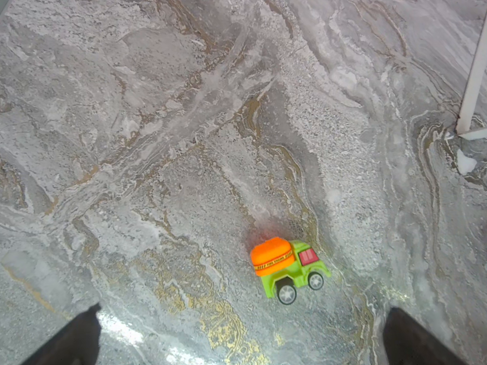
**How wide does the orange truck located at (286,263) measure? Tell me briefly.**
Best guess: 4.1 centimeters.

**How far from the camera would you say the orange truck located at (286,263) is? Tell me briefly.**
The depth is 20.2 centimeters.

